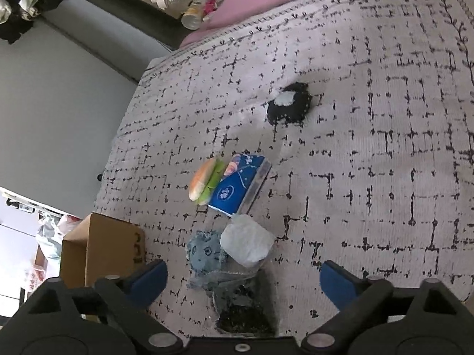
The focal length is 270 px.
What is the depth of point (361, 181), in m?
0.223
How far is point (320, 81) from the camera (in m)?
0.288
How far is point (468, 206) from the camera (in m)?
0.160
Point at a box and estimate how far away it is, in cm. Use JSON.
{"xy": [103, 246], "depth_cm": 32.8}
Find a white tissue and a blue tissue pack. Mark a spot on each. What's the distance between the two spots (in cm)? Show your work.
White tissue: pixel (248, 242), depth: about 23.7 cm
Blue tissue pack: pixel (246, 172), depth: about 27.9 cm
Gap in the image plane: about 6.6 cm
Depth gap = 27.9 - 23.7 = 4.2 cm
Total distance = sqrt(gap in the image plane^2 + depth gap^2) = sqrt(6.6^2 + 4.2^2) = 7.8 cm
